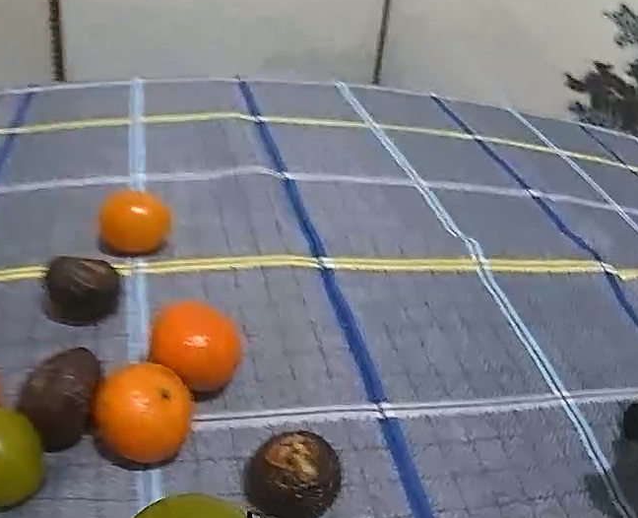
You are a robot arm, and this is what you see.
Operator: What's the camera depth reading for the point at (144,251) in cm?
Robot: 32
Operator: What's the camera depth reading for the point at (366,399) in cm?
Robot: 26
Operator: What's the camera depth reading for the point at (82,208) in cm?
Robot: 36
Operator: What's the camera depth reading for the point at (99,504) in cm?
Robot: 19
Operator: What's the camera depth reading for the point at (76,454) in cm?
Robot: 21
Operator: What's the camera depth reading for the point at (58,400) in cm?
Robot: 20
